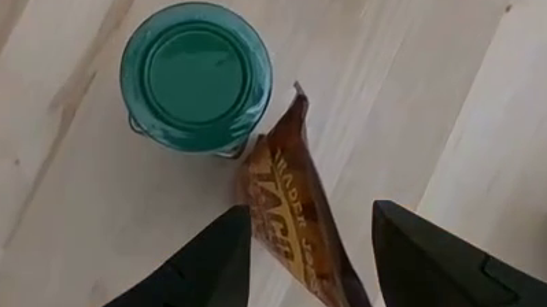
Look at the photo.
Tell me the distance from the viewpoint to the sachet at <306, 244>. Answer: About 13.7 cm
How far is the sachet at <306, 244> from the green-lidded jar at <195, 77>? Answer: About 6.1 cm
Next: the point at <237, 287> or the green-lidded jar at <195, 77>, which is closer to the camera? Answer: The point at <237, 287>
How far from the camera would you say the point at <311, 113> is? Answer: About 24.1 cm
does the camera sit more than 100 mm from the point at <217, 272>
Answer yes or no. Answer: No
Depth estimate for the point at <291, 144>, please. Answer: About 13.5 cm
